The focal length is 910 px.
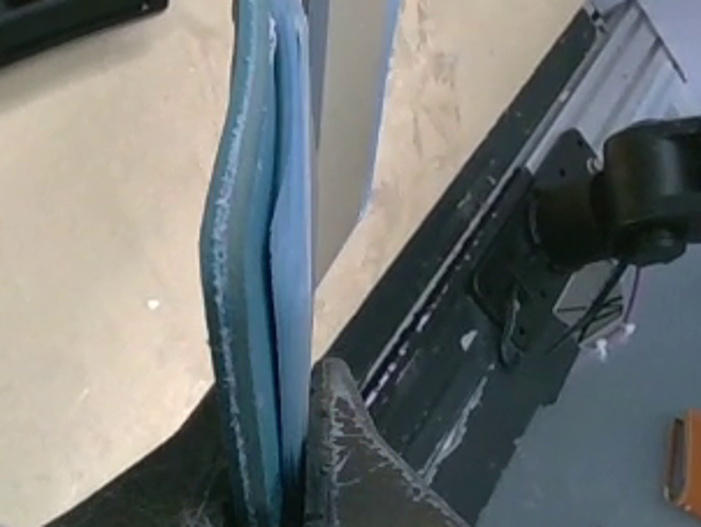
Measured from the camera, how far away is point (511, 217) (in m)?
0.668

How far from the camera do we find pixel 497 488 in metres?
0.602

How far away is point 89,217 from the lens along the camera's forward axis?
1.540 feet

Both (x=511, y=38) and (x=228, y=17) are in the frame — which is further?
(x=511, y=38)

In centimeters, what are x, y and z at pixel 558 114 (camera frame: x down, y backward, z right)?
(-12.3, -74.3, 17.1)

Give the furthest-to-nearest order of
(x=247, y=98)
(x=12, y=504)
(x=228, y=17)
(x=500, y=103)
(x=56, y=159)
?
(x=500, y=103) > (x=228, y=17) > (x=56, y=159) > (x=12, y=504) > (x=247, y=98)

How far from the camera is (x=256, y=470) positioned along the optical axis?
0.093 metres

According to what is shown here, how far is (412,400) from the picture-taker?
57.6cm

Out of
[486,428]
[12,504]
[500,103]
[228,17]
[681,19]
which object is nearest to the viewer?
[12,504]

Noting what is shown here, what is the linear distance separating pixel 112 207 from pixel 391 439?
8.67 inches

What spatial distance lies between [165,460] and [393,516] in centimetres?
2.7

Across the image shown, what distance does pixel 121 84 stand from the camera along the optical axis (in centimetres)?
49.8

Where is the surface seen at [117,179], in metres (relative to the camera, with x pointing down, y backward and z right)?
(-0.045, -0.483, -0.126)

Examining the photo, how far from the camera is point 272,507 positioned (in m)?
0.099

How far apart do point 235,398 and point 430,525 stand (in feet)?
0.075

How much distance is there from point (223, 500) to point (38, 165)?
0.402 metres

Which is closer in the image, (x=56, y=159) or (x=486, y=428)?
(x=56, y=159)

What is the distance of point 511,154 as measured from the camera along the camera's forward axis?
0.701 metres

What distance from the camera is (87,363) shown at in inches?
17.81

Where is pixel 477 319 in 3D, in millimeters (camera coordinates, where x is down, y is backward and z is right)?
(38, -628, 87)

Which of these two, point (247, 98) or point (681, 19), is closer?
point (247, 98)

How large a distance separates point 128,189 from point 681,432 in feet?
1.576

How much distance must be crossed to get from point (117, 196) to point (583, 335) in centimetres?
38.1
